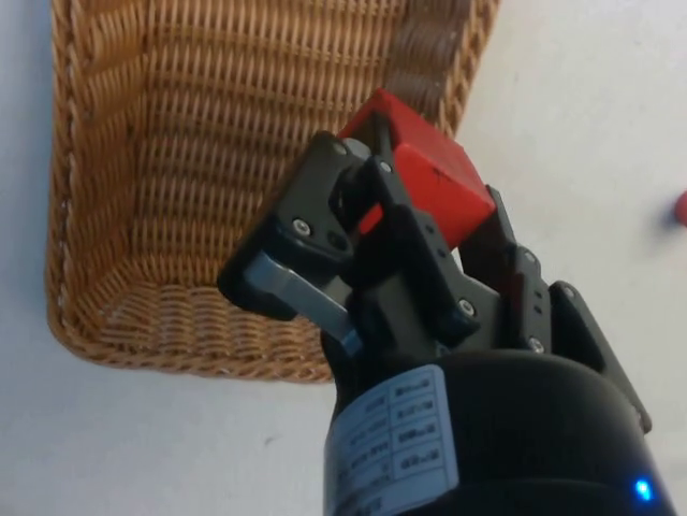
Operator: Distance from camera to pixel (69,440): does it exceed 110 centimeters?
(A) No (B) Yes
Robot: A
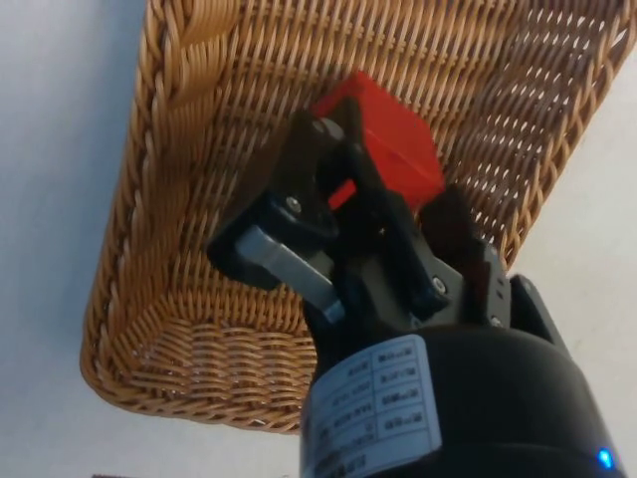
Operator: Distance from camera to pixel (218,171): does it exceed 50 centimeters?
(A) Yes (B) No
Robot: B
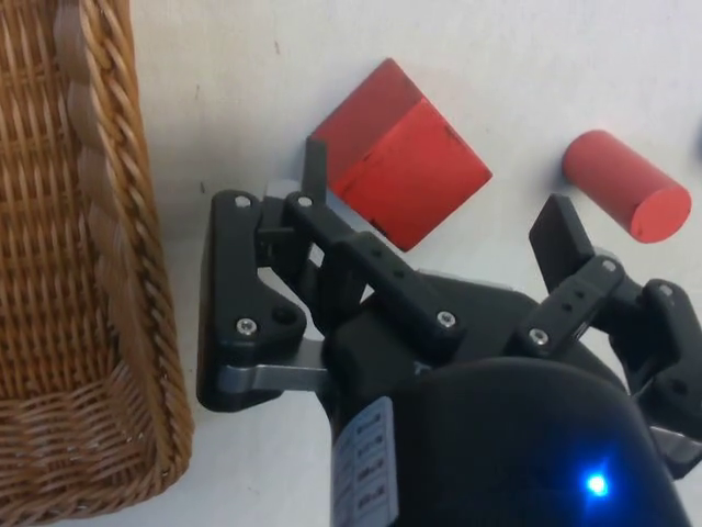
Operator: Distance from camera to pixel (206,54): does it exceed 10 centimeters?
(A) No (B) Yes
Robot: B
